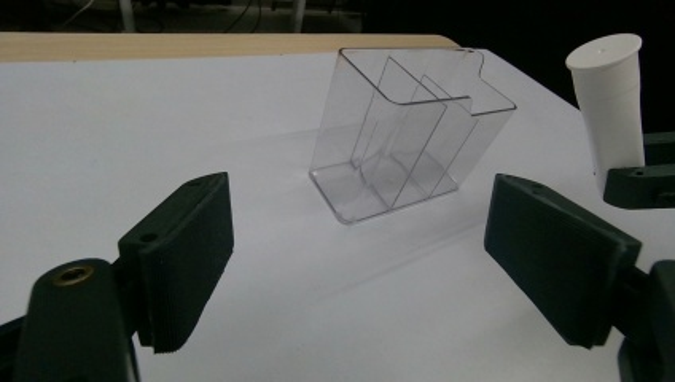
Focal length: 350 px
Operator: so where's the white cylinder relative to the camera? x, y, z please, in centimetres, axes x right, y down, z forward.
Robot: (11.8, -5.6, 15.0)
